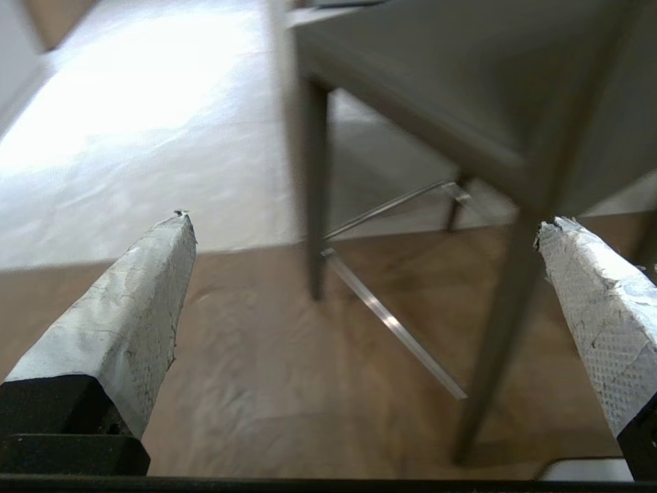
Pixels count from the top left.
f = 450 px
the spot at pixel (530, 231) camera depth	0.375 m
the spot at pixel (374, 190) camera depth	1.229 m
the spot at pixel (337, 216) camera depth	1.161 m
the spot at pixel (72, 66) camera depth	1.877 m
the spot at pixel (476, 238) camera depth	1.086 m
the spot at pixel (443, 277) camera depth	1.002 m
